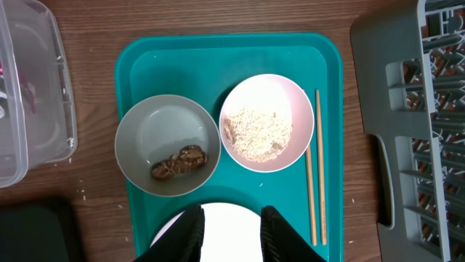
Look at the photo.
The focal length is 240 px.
If the grey dish rack at x=407, y=37 were pushed to the right in the image, would it end up nearer the photo's centre?
[a] yes
[b] no
b
Which vertical edge of the frame is not the closest one to the grey dish rack at x=407, y=37, left or right?
[a] left
[b] right
a
